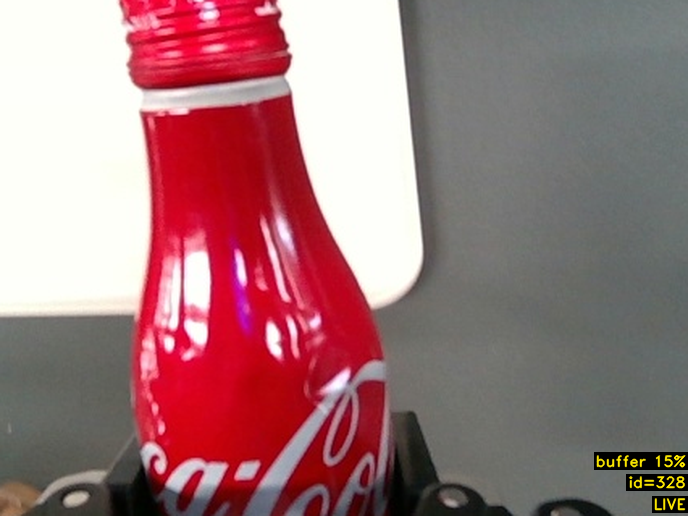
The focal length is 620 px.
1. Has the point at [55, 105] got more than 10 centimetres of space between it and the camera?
yes
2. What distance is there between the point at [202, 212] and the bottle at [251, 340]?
2.2 centimetres
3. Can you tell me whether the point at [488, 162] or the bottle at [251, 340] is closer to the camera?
the bottle at [251, 340]
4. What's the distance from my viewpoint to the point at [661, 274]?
31.4 centimetres
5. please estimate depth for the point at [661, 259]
31.2 centimetres
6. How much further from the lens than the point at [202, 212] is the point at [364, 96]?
20.9 centimetres
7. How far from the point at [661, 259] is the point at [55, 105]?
33.0 centimetres
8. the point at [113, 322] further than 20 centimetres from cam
yes
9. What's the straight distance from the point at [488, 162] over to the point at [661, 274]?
10.1 centimetres
